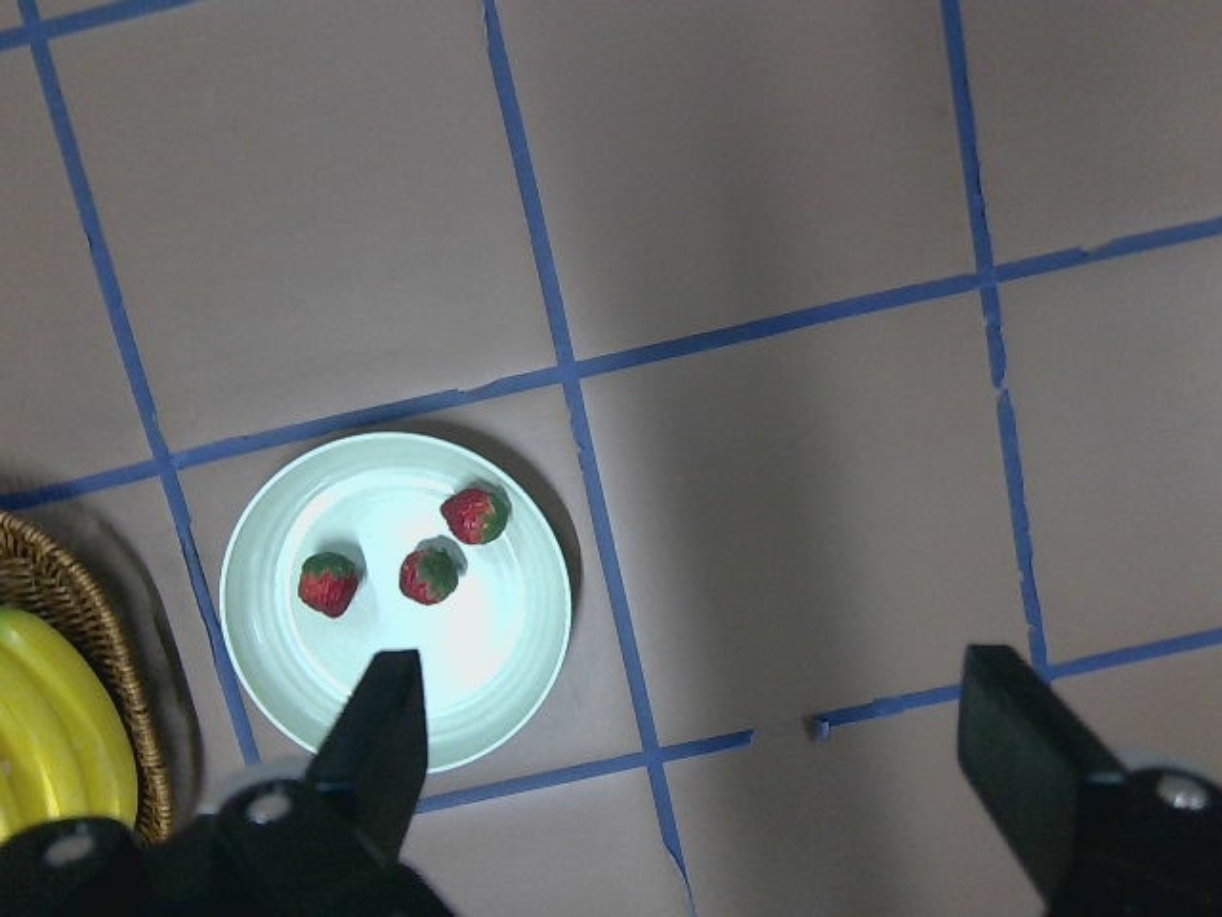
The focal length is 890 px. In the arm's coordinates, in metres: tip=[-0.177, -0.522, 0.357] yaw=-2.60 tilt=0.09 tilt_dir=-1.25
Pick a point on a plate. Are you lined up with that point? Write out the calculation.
Plate: pixel (363, 497)
Going straight down, the gripper lands at: (649, 451)
Gap right in the picture: about -0.163 m
Gap up in the picture: about -0.022 m
Picture right, in the arm's axes = (cos(yaw), sin(yaw)) = (cos(-2.60), sin(-2.60)) = (-0.857, -0.516)
Picture up, in the arm's axes = (-sin(yaw), cos(yaw)) = (0.516, -0.857)
Move = gap right * picture right + gap up * picture up = -0.163 * (-0.857, -0.516) + (-0.022) * (0.516, -0.857) = (0.128, 0.103) m
Target = tip + move = (-0.177, -0.522) + (0.128, 0.103) = (-0.049, -0.419) m
Distance to move = sqrt(0.128^2 + 0.103^2) = 0.164 m
Lined up (within 0.02 m)? 0.164 >= 0.02, so no
